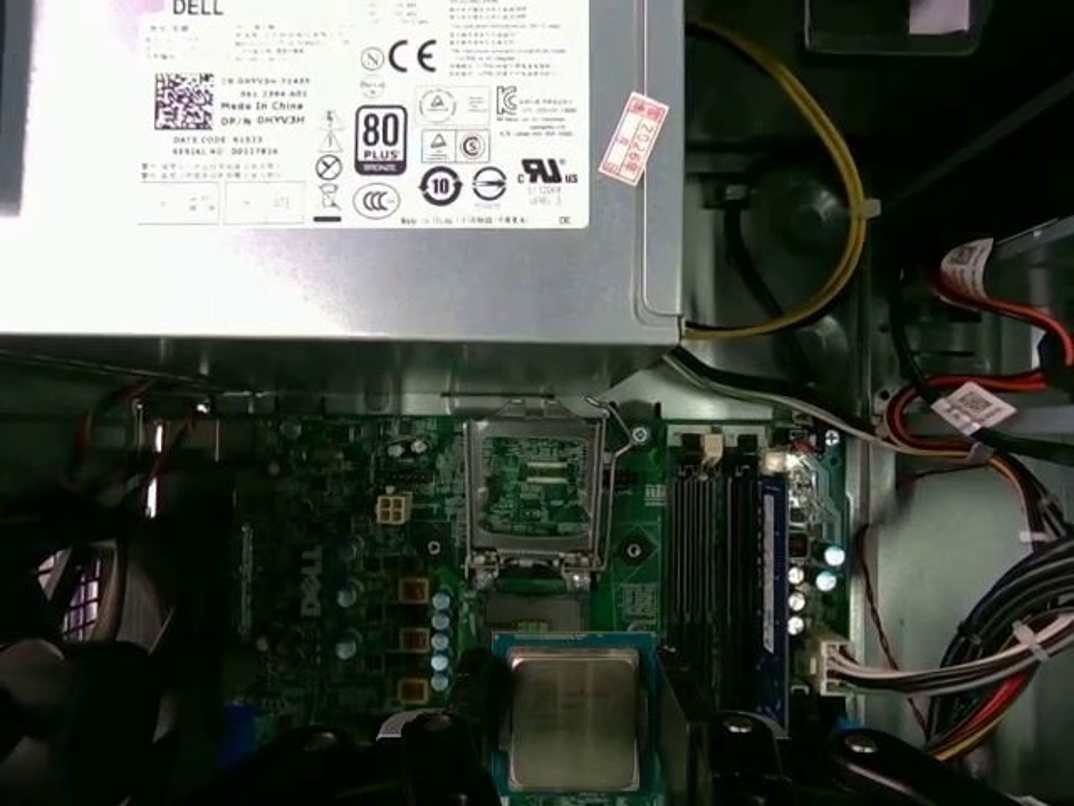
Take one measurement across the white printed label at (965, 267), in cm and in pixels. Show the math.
Real size: about 1.4 cm
Edges: (963, 293), (968, 244)
Size in pixels = sqrt((968 - 963)^2 + (293 - 244)^2) = 49 px
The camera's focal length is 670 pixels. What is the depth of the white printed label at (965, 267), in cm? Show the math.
Depth = focal length * real size / size in pixels = 670 * 1.4 / 49 = 19.1 cm
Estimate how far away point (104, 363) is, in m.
0.158
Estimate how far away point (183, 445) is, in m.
0.217
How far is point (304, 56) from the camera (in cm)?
11.2
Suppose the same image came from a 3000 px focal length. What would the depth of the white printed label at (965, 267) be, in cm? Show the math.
Depth = focal length * real size / size in pixels = 3000 * 1.4 / 49 = 85.7 cm
